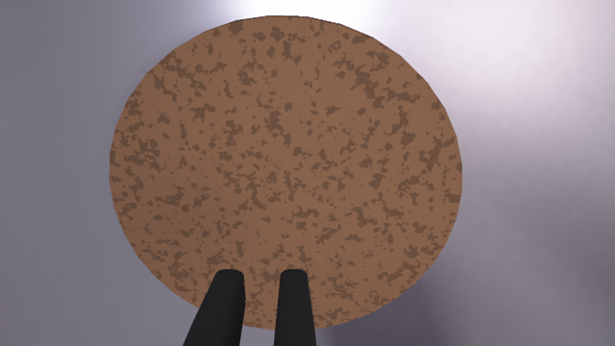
Q: Which one is more in the foreground, the point at (486,78) or the point at (425,335)?
A: the point at (486,78)
Q: What distance separates the coaster at (286,167) from the camera? [cm]
A: ~12.4 cm
Q: Could you estimate how far the point at (193,32) is from the camera? [cm]
A: ~11.2 cm
Q: Range to the point at (181,43)? [cm]
A: ~11.3 cm
Q: Which has the larger distance to the camera, the point at (36,341) or the point at (167,151)?
A: the point at (36,341)
Q: So how far away from us is the point at (425,108) in this picture? [cm]
A: ~11.6 cm
Q: Find the distance between the coaster at (286,167) and the point at (181,43). [cm]
A: ~4.2 cm
Q: Tell me how far it is between the point at (425,335) and the point at (193,32). [cm]
A: ~12.4 cm
